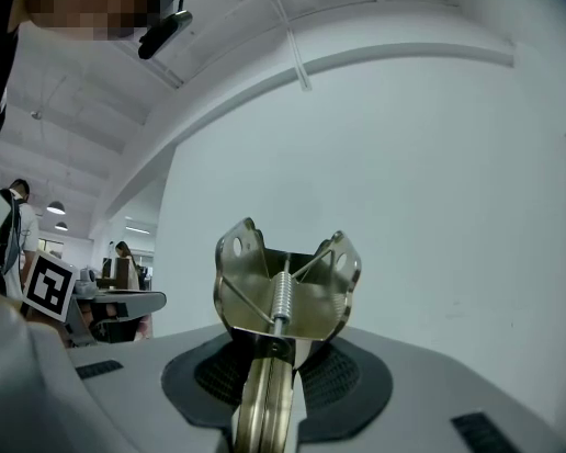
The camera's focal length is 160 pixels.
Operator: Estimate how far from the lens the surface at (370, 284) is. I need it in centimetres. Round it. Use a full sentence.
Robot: The surface at (370, 284) lies at roughly 36 cm from the camera.
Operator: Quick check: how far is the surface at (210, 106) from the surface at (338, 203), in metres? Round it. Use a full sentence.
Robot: The surface at (210, 106) and the surface at (338, 203) sit about 1.04 m from each other.
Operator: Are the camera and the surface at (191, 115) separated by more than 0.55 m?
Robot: Yes.
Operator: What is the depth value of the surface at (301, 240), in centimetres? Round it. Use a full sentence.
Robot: Measured from the camera, the surface at (301, 240) is 48 cm away.
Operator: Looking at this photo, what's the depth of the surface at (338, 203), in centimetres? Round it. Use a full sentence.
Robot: From where the picture was taken, the surface at (338, 203) is about 45 cm away.
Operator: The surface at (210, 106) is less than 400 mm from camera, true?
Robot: No.
